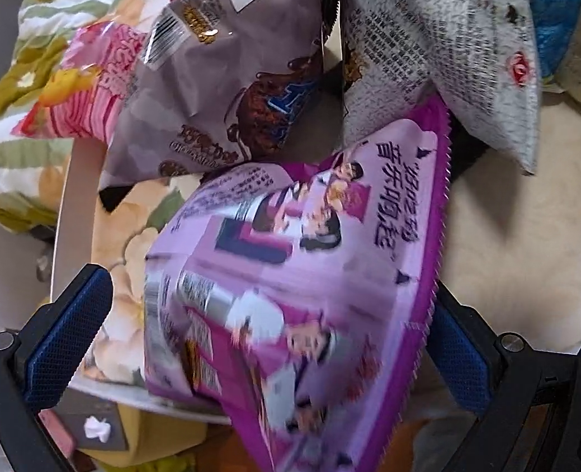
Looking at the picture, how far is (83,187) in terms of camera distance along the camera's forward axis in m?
0.243

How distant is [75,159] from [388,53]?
24.4 centimetres

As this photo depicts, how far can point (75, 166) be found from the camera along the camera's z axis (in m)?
0.234

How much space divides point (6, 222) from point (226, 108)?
100.8cm

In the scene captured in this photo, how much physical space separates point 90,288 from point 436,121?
0.126m

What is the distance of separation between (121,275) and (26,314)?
111.0cm

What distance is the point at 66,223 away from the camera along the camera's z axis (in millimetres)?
230

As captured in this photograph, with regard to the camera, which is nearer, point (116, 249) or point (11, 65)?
point (116, 249)

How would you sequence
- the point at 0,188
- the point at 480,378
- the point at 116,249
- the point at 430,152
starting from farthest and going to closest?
the point at 0,188 > the point at 116,249 > the point at 430,152 > the point at 480,378

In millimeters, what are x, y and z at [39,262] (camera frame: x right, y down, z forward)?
(-884, 137, 1001)

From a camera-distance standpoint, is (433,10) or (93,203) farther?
(93,203)

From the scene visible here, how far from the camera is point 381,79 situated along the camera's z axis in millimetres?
115

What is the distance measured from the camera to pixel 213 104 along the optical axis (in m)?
0.138

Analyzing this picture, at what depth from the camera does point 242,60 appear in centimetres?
12.6

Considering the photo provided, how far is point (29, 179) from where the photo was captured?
684 mm

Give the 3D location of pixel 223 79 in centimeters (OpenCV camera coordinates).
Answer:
(-2.7, -6.5, 13.1)

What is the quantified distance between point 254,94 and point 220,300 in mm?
91

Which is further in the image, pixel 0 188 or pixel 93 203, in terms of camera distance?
pixel 0 188

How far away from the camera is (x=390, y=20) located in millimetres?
99

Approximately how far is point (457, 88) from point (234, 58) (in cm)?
8.7

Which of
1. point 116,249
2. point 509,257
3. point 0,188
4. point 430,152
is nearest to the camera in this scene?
point 430,152

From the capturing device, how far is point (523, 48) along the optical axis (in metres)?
0.076

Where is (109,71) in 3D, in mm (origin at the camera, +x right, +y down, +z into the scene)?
(-120, -105, 187)
